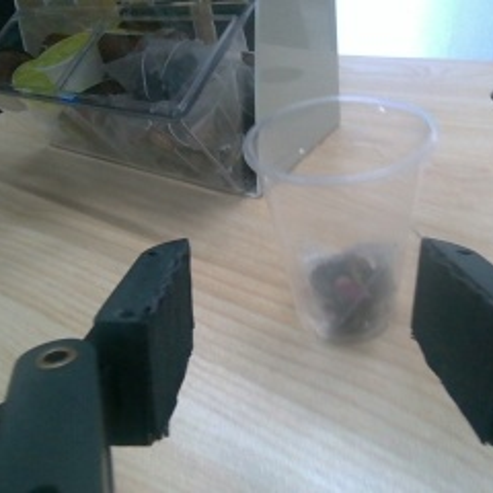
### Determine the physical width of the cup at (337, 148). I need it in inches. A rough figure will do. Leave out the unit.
2

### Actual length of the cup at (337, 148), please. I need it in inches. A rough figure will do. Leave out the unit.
4

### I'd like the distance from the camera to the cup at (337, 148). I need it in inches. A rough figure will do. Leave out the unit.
8

